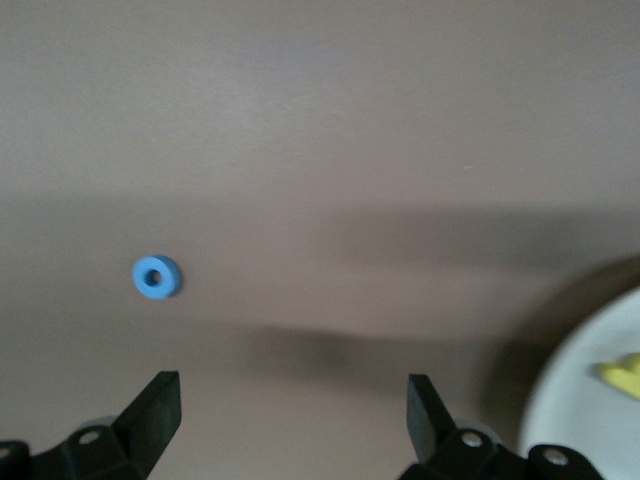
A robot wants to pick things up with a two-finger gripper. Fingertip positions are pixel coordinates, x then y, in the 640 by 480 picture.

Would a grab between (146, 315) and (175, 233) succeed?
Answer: Yes

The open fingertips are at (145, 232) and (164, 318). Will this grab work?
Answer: Yes

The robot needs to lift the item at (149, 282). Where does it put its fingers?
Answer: [[139, 238], [178, 311]]

